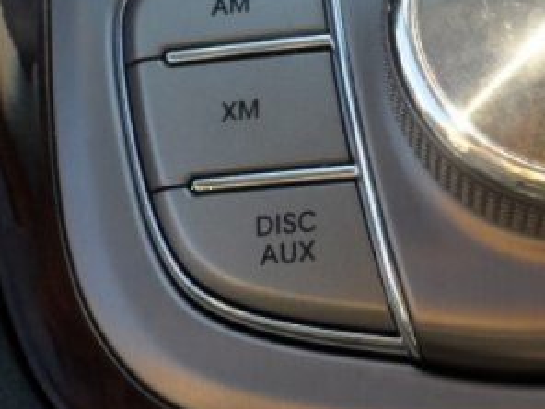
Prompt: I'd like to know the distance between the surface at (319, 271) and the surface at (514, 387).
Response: 2.9 cm

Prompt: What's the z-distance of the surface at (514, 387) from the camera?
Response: 30.0 cm

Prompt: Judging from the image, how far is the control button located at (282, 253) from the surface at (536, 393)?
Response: 3.7 cm

